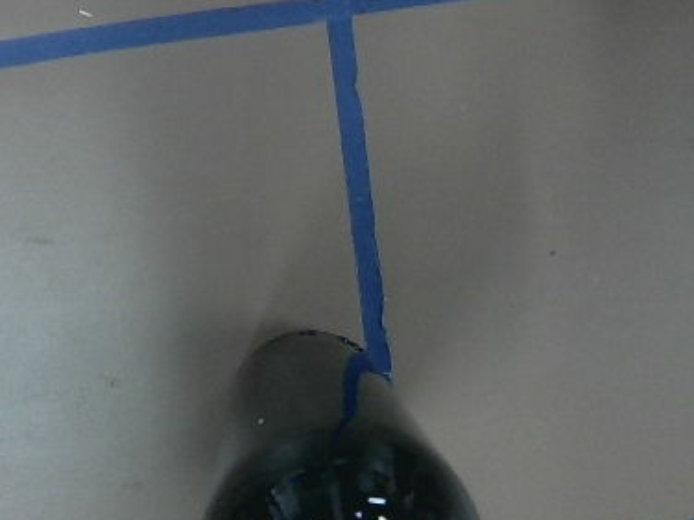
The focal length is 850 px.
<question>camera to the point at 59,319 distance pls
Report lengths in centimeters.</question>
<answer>34.1 centimeters</answer>
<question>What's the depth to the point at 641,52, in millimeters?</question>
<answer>354 millimeters</answer>
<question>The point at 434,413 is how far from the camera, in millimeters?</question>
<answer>362 millimeters</answer>
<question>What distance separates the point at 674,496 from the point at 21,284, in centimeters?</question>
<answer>29.3 centimeters</answer>
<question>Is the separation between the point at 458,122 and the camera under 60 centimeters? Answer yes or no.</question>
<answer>Yes</answer>
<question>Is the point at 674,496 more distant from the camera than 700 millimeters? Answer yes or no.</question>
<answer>No</answer>
